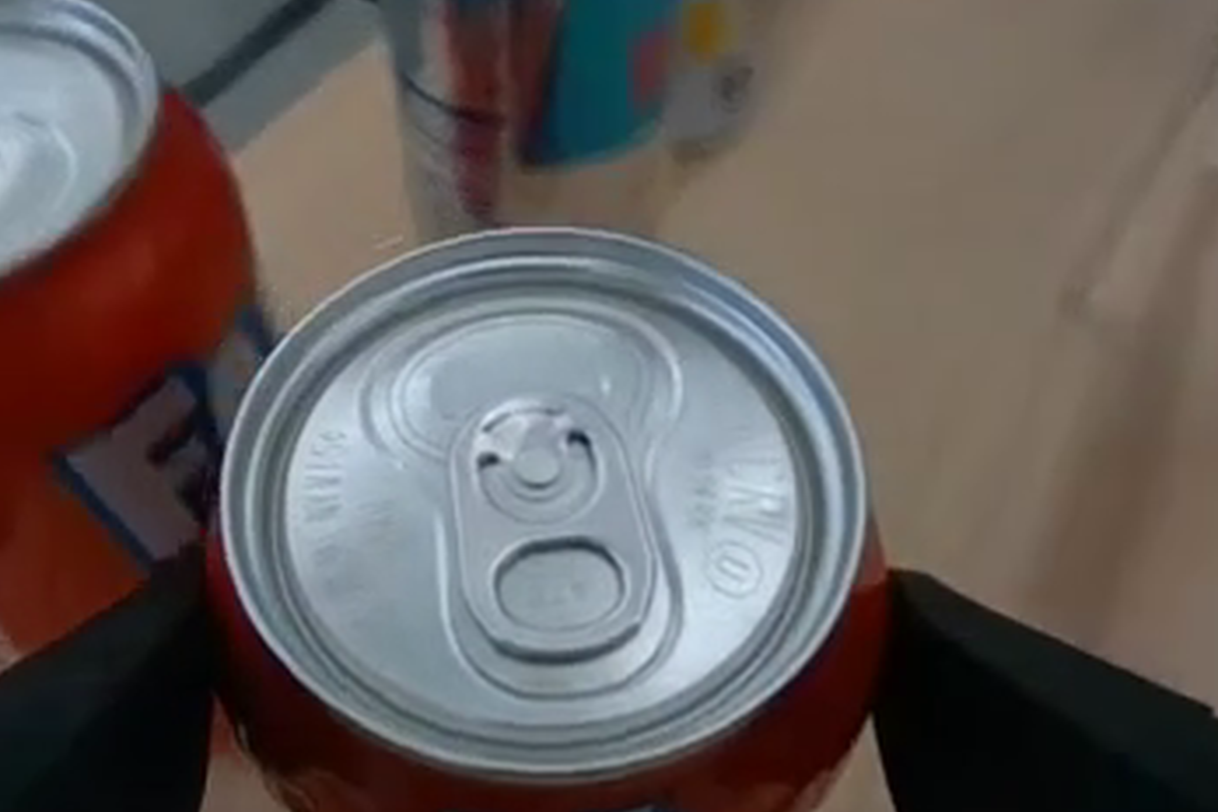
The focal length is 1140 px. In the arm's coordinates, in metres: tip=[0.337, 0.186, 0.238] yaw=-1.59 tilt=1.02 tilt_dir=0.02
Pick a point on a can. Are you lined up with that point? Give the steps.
Can: at (540, 516)
Spot straight below the gripper: (570, 639)
Gap right in the image ≈ -0.002 m
Gap up in the image ≈ -0.001 m
Image right, in the arm's axes = (cos(yaw), sin(yaw)) = (cos(-1.59), sin(-1.59)) = (-0.019, -1.000)
Image up, in the arm's axes = (-sin(yaw), cos(yaw)) = (1.000, -0.019)
Move = gap right * image right + gap up * image up = -0.002 * (-0.019, -1.000) + (-0.001) * (1.000, -0.019) = (-0.001, 0.002) m
Target = tip + move = (0.337, 0.186) + (-0.001, 0.002) = (0.336, 0.188) m
Distance to move = sqrt((-0.001)^2 + 0.002^2) = 0.002 m
Lined up (within 0.02 m)? 0.002 < 0.02, so yes
